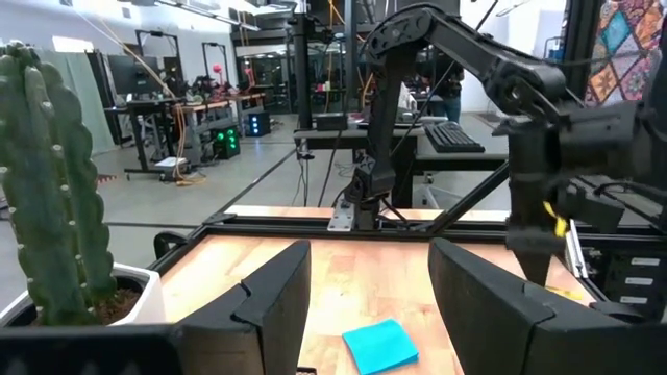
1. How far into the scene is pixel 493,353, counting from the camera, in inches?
Around 2.7 in.
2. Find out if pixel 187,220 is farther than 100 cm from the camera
Yes.
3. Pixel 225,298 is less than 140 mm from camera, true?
Yes.
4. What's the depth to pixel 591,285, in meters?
Around 0.545 m.
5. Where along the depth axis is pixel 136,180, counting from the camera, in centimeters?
Around 438.7 cm.
